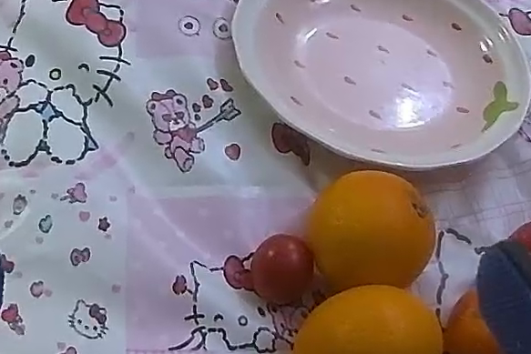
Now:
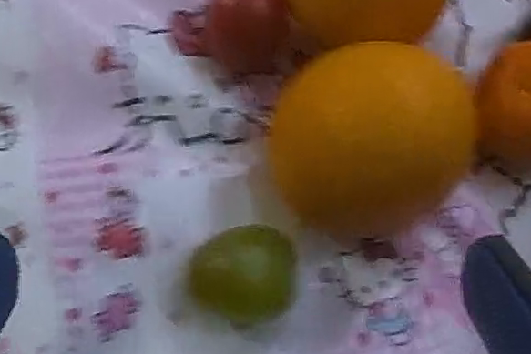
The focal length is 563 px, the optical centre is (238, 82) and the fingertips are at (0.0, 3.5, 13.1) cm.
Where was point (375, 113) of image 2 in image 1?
[370, 332]
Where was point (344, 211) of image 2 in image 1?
out of view
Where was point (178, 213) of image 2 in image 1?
out of view
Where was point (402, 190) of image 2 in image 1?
out of view
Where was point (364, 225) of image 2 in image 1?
out of view
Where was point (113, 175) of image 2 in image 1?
out of view
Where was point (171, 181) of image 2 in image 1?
out of view
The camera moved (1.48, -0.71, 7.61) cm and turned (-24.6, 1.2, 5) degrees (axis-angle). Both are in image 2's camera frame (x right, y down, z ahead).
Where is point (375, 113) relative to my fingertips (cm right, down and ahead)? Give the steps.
In image 1: (370, 332)
Lens distortion: too large to triangulate
Estimated depth ≈ 14.2 cm
Right of the camera = (x - centre x) · depth / focal length = (375 - 238) · 14.2 / 563 = 3.5 cm
Down from the camera = (y - centre y) · depth / focal length = (113 - 82) · 14.2 / 563 = 0.8 cm
Offset = (right, down, depth) - fingertips = (3.5, 0.8, 14.2) - (0.0, 3.5, 13.1) = (3.5, -2.7, 1.1) cm
Is that point where the fingertips would close? no
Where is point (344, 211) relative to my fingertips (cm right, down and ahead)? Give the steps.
In image 1: out of view, so can't triangulate
Estimated depth ≈ 14.8 cm
Right of the camera ≈ 2.9 cm
Down from the camera ≈ 3.5 cm
Offset = (right, down, depth) - fingertips = (2.9, 3.5, 14.8) - (0.0, 3.5, 13.1) = (2.9, 0.0, 1.7) cm
Is that point where the fingertips would close? no
